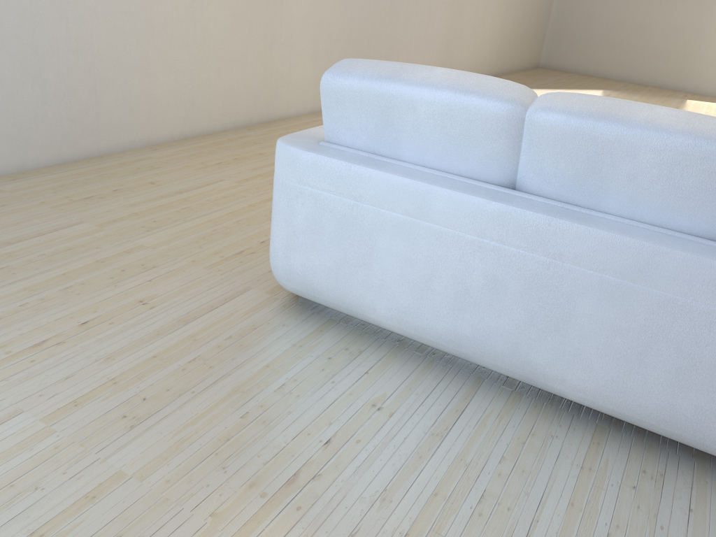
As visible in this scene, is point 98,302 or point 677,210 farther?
point 98,302

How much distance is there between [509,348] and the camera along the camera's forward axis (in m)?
1.76

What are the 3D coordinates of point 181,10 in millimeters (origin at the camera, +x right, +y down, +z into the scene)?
(-1051, -1537, 3690)

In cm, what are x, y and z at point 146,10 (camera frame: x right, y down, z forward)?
(-118, -145, 347)

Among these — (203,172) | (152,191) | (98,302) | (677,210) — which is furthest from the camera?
(203,172)

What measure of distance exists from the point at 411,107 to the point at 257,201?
1.50 m

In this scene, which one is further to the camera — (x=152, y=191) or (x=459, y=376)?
(x=152, y=191)

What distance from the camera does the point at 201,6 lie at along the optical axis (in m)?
3.82

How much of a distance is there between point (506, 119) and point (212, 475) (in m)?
1.15

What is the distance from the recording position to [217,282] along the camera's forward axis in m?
2.27

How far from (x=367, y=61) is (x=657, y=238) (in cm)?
97

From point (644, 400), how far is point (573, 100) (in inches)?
31.5

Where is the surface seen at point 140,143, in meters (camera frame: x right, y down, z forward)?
(-1.31, -0.75, 3.72)

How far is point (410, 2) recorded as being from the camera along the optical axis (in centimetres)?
619

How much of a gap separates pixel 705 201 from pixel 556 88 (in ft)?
25.8

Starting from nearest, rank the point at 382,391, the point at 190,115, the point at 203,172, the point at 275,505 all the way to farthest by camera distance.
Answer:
1. the point at 275,505
2. the point at 382,391
3. the point at 203,172
4. the point at 190,115

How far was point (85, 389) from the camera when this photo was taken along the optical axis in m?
1.64

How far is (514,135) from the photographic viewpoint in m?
1.67

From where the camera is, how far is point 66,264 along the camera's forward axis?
7.44ft

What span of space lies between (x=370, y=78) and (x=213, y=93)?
2.62 meters

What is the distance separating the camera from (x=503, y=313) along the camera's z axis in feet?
5.71

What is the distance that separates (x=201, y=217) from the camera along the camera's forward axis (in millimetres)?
2837

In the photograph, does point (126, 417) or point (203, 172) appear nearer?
point (126, 417)
